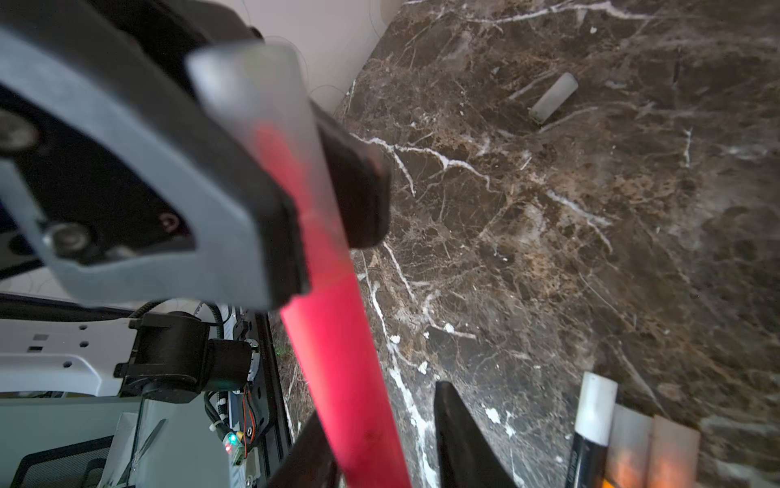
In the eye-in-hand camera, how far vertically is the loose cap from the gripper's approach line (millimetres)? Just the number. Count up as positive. 88
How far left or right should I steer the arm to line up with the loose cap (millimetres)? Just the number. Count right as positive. 133
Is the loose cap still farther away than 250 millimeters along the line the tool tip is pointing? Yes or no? no
